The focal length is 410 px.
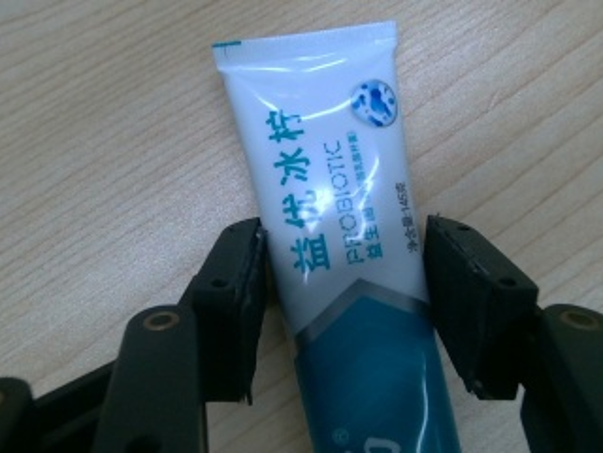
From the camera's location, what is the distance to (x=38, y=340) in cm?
11.3

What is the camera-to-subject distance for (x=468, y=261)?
0.073 metres

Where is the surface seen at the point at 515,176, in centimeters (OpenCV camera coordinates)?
(5.8, -1.3, 10.9)

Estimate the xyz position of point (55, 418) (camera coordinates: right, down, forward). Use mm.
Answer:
(-37, 29, 61)

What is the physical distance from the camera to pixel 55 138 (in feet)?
0.369

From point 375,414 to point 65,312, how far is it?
0.087 m

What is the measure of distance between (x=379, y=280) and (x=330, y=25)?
0.070m

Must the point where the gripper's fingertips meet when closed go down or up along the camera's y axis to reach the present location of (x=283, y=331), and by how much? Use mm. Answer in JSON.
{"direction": "down", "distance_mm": 21}

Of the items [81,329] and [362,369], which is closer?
[362,369]

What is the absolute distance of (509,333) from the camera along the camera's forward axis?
6.8cm

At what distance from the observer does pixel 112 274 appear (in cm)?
11.3

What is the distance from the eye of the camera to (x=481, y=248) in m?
0.077

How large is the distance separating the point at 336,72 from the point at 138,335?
0.073 metres

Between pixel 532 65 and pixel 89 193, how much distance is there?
0.411 feet

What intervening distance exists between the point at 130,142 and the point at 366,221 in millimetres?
68

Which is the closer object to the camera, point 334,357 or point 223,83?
point 334,357

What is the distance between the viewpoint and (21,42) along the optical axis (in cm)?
11.3

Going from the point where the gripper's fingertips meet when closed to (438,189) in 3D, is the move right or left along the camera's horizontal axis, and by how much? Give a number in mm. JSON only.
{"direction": "right", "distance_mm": 27}

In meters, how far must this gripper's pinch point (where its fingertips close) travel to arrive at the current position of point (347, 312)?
0.024

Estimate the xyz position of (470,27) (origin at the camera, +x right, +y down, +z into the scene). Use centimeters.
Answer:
(4.6, -5.4, 10.9)

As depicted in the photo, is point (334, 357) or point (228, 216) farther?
point (228, 216)

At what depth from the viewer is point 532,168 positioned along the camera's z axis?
0.109m

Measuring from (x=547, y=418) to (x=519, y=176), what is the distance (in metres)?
0.068

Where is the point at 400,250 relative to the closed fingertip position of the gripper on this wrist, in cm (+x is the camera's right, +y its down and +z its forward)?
(1.3, -0.2, -2.0)

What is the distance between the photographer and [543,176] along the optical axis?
10.9cm
